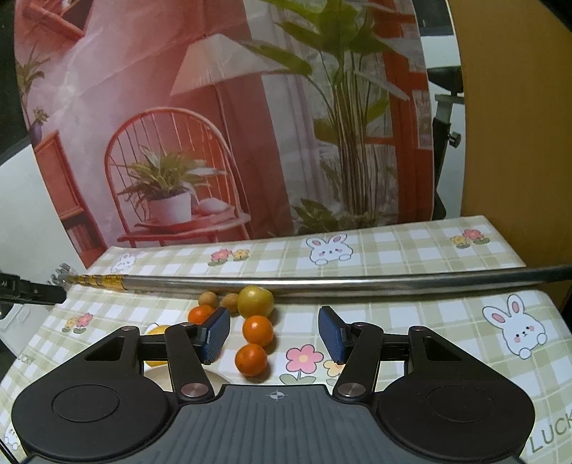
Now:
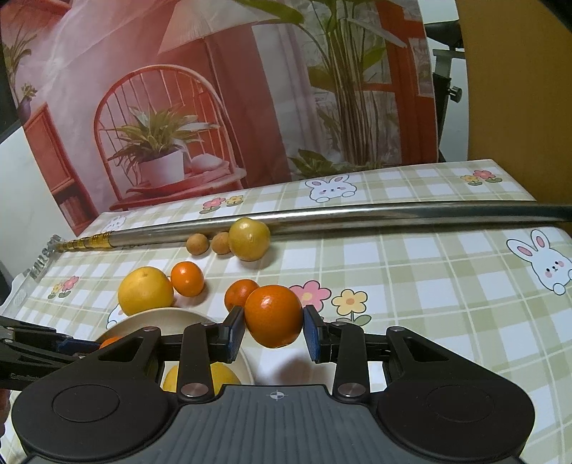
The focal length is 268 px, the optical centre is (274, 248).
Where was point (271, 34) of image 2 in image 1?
[280, 85]
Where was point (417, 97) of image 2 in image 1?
[417, 150]
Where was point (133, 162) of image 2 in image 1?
[142, 199]
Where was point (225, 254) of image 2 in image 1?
[233, 313]
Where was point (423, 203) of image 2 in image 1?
[409, 276]
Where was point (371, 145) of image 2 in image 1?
[370, 196]
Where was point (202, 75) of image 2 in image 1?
[212, 122]
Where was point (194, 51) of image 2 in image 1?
[205, 96]
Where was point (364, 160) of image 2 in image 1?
[362, 210]
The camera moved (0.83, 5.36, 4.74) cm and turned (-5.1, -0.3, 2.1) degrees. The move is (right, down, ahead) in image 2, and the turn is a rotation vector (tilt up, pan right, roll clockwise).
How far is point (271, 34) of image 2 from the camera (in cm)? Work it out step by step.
Same point in image 1: (280, 85)
Lens distortion: too large to triangulate
Estimated depth ~ 46.2 cm
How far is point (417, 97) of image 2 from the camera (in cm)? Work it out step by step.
Same point in image 1: (417, 150)
Lens distortion: too large to triangulate
Estimated depth ~ 50.7 cm
